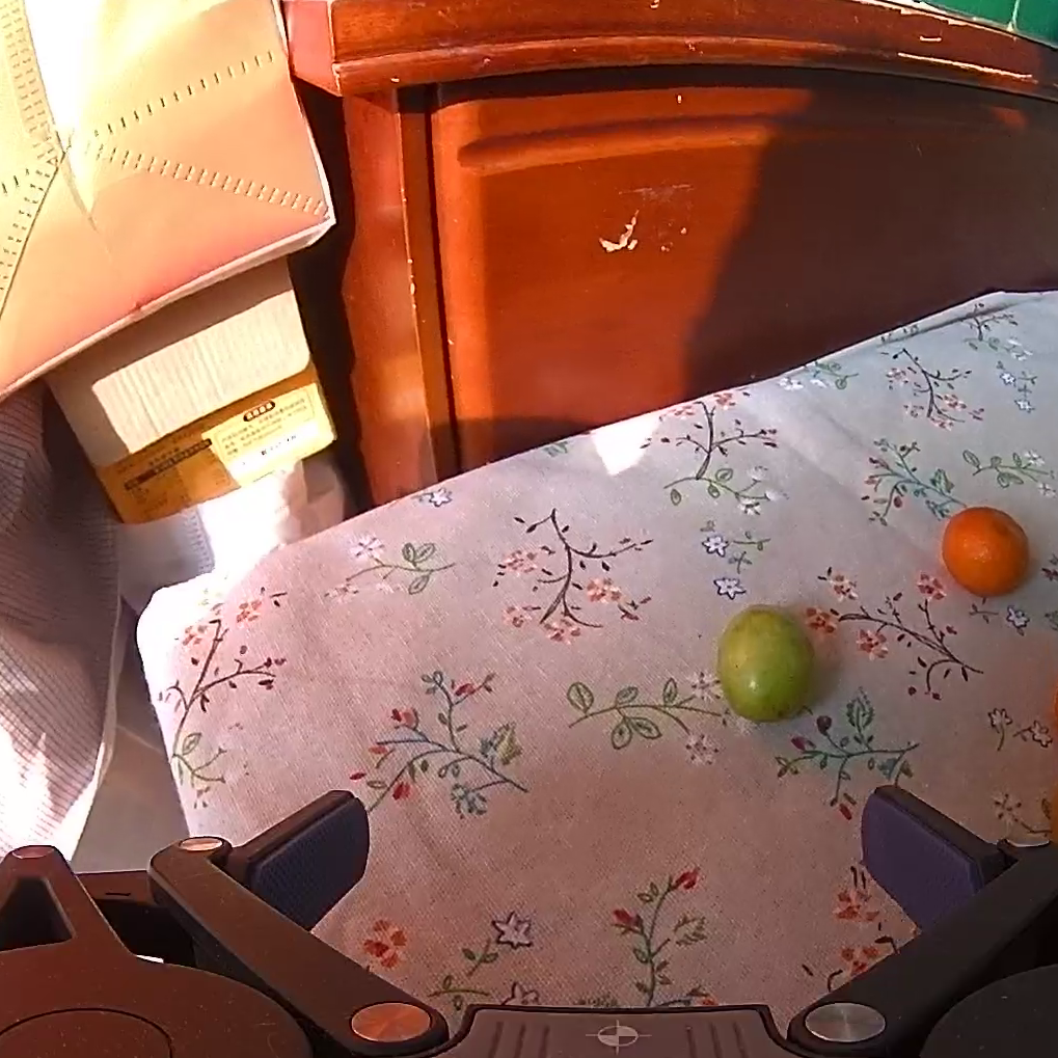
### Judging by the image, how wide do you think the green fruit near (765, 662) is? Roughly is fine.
Approximately 1 in.

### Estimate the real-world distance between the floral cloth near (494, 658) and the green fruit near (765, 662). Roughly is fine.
Close to 3 in.

